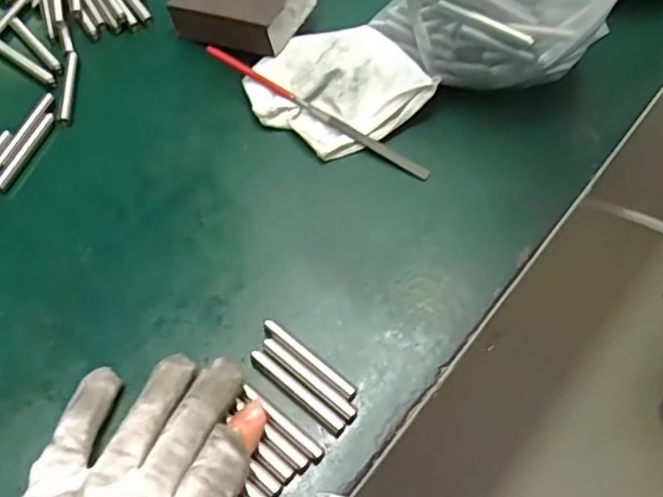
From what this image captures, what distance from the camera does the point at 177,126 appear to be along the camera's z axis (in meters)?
0.381

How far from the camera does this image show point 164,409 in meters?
0.273

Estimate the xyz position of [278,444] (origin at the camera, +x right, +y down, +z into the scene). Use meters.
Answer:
(-0.025, 0.091, 0.276)

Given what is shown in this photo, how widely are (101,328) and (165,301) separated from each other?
0.114 ft

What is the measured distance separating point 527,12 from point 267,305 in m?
0.222

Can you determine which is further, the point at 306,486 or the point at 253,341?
the point at 253,341

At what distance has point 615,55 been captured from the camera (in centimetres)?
42.1

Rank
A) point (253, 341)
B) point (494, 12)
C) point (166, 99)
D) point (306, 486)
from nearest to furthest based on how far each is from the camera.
1. point (306, 486)
2. point (253, 341)
3. point (494, 12)
4. point (166, 99)

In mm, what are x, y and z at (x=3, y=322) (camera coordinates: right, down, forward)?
(-170, 39, 312)

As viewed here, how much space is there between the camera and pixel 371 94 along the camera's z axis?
376 millimetres

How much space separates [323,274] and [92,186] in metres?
0.150

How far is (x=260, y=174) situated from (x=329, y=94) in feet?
0.222

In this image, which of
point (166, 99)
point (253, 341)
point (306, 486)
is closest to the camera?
point (306, 486)

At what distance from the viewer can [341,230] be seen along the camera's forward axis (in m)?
0.344

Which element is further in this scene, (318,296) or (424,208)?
(424,208)

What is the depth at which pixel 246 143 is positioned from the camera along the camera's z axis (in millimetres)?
376

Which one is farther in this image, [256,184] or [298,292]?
[256,184]

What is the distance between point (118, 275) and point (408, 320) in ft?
0.525

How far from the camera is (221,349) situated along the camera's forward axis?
11.97 inches

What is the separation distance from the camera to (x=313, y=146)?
367 millimetres

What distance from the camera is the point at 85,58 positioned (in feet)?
1.341

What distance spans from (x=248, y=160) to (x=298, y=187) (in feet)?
0.122

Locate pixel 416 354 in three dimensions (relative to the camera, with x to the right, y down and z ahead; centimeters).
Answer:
(4.4, 5.4, 30.5)
